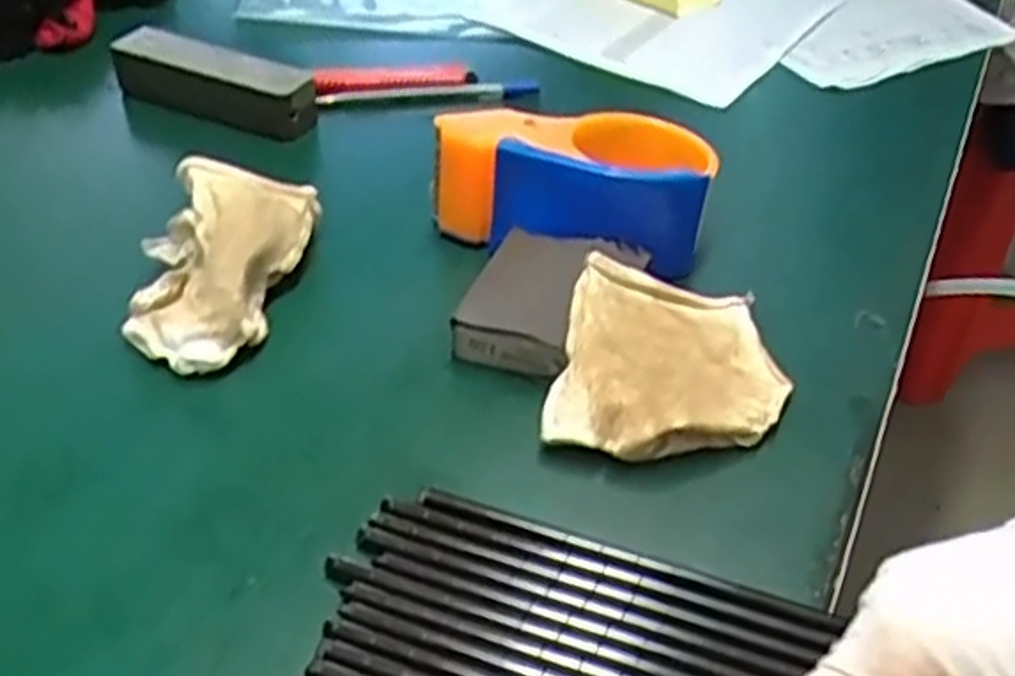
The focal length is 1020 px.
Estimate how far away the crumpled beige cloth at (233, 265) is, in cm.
46.2
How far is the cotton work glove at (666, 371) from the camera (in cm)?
43.5
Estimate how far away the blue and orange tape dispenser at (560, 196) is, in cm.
51.4
